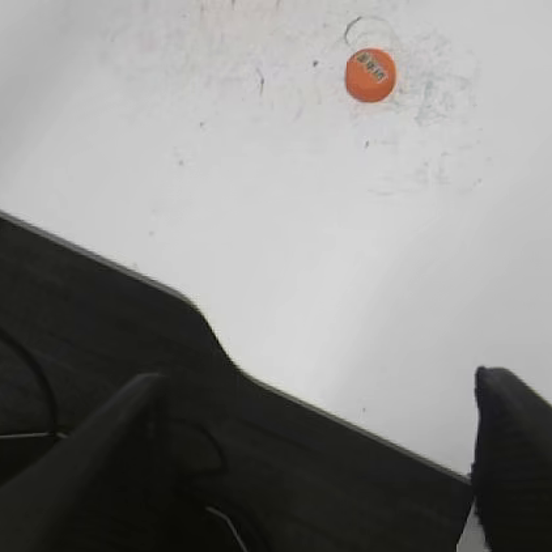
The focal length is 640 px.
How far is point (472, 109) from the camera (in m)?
0.374
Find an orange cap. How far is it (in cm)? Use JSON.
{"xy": [370, 68], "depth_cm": 36.9}
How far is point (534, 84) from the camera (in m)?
0.379
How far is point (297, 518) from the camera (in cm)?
100.3
